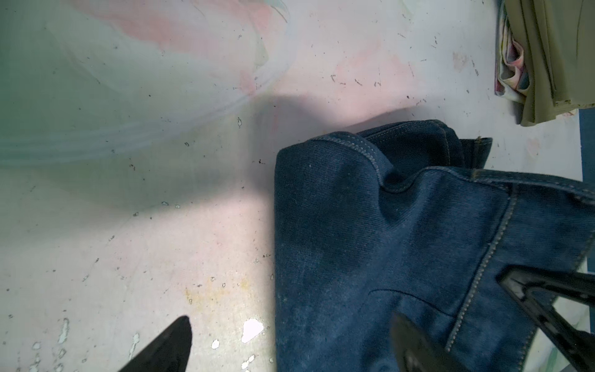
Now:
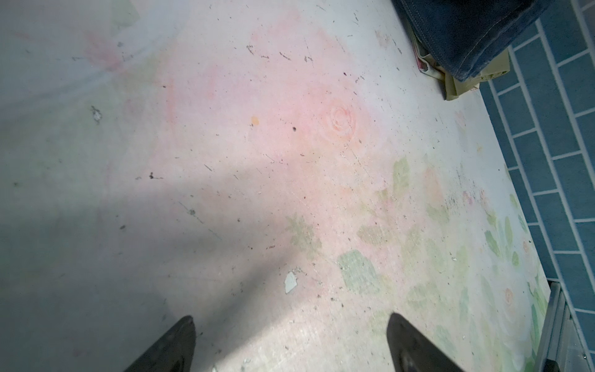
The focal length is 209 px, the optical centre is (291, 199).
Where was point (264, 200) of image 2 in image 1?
hidden
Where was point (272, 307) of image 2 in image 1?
hidden
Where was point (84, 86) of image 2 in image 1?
[236, 105]
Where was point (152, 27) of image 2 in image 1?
[274, 65]
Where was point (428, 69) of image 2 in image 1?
[505, 92]
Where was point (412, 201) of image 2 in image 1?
hidden
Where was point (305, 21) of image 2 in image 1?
[383, 50]
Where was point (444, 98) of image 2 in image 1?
[518, 122]
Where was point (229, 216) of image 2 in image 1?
hidden
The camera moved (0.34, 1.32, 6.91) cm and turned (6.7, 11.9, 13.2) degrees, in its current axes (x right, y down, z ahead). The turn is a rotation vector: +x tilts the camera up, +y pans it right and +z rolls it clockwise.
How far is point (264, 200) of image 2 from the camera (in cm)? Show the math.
In image 1: hidden, so can't triangulate
Estimated depth ≈ 14.0 cm
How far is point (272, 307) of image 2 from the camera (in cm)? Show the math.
In image 1: hidden, so can't triangulate
Estimated depth ≈ 13.1 cm
